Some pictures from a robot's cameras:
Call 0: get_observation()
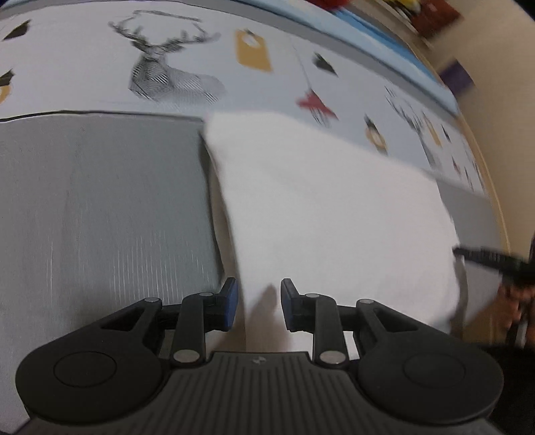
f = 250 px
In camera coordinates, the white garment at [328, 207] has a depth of twenty-six centimetres.
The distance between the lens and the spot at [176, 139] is twenty-three centimetres.
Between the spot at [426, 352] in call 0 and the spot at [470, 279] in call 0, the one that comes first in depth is the spot at [426, 352] in call 0.
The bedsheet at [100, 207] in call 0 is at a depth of eighteen centimetres.
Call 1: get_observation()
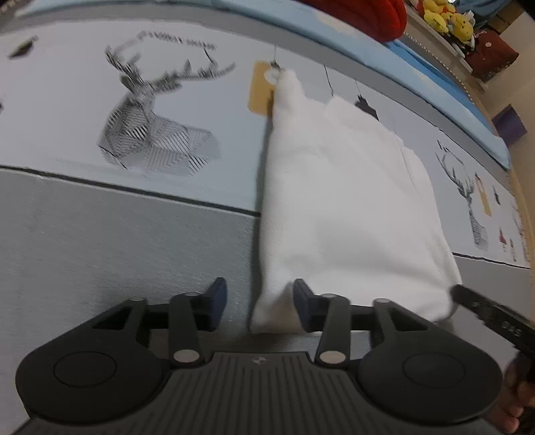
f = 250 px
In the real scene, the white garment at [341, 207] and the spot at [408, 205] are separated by nine centimetres, point to point.
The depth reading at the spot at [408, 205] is twenty-two centimetres.
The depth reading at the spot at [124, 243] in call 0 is eighteen centimetres.
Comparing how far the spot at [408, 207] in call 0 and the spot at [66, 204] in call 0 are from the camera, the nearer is the spot at [66, 204] in call 0.
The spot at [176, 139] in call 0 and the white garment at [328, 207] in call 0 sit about seventeen centimetres from each other.
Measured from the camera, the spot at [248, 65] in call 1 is thirty centimetres away.
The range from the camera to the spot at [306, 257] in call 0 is twenty-three centimetres.
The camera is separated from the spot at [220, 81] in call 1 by twenty-seven centimetres.
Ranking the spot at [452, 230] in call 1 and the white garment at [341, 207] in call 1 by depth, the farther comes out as the spot at [452, 230] in call 1.
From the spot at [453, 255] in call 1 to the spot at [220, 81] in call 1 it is forty-four centimetres.
